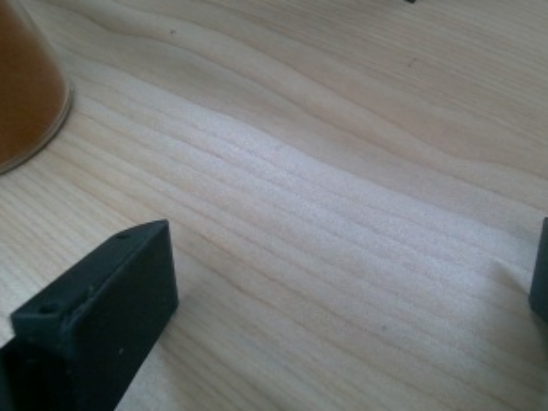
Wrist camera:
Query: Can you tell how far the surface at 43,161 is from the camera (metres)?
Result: 0.156 metres.
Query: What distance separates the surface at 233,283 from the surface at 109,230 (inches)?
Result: I get 1.9 inches.
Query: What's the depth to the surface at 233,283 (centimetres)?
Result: That's 12.6 centimetres.
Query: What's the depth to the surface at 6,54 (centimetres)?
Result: 13.4 centimetres, roughly.
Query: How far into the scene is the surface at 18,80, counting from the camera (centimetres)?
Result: The camera is 14.0 centimetres from the surface at 18,80.
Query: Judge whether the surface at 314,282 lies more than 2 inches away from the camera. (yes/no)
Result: Yes.
